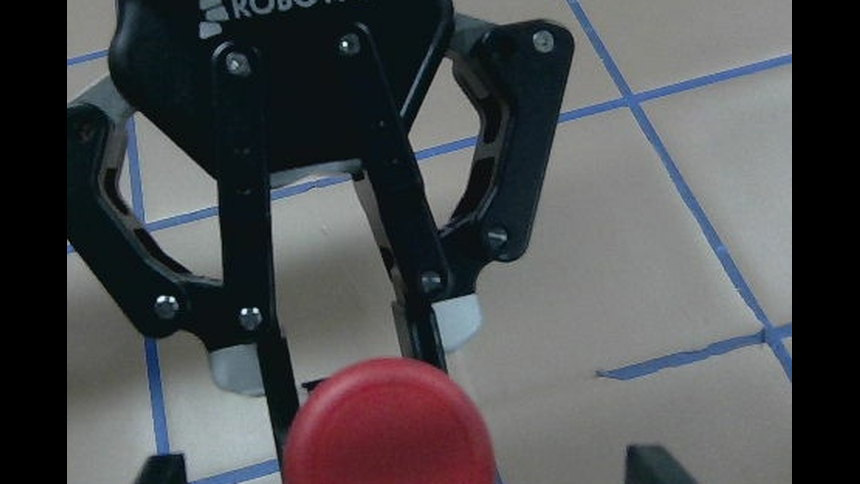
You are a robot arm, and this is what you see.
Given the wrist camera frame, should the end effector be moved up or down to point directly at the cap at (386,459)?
up
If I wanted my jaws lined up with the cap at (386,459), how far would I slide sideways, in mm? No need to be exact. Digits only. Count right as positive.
-5
